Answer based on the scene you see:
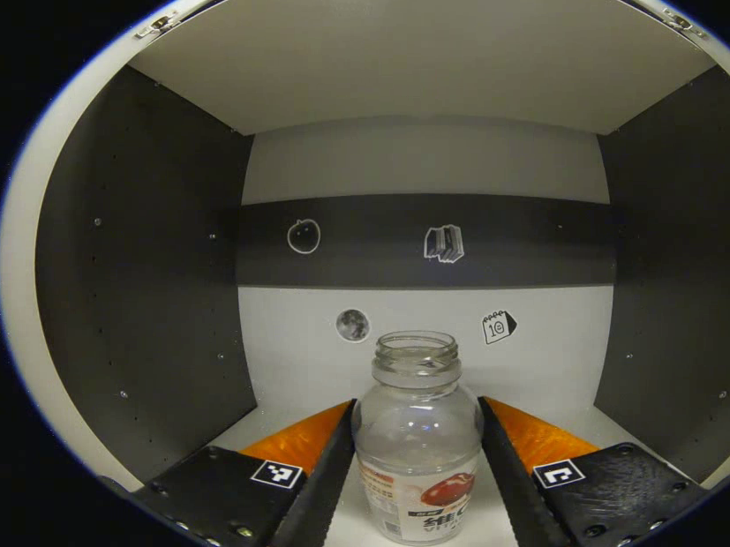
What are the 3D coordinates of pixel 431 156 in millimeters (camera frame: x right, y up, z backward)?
(69, 151, -288)

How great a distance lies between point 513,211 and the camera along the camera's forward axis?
0.273m

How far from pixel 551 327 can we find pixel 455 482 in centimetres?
25.4

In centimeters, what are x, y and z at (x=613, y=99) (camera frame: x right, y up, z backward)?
(24.5, 21.9, -15.1)

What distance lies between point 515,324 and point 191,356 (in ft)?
1.187

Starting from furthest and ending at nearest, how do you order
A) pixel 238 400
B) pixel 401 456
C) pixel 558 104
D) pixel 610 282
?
pixel 238 400 > pixel 610 282 > pixel 558 104 > pixel 401 456

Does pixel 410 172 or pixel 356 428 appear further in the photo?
pixel 410 172

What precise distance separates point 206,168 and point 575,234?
1.444 feet

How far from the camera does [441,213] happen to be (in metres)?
0.287

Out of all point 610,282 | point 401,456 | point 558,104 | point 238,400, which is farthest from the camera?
point 238,400

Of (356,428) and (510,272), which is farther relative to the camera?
(510,272)

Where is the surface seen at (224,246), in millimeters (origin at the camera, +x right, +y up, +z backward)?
(-177, 37, -321)

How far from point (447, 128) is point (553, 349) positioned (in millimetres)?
330

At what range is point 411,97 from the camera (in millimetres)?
247

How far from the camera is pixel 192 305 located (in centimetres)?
26.5

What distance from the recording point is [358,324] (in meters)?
0.306

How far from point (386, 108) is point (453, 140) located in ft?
0.295

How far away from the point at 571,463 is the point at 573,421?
0.304 m

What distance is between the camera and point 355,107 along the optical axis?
0.274 m

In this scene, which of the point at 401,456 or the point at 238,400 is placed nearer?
the point at 401,456

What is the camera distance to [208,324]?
0.289 m

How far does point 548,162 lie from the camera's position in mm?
263

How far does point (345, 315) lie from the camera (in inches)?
12.13
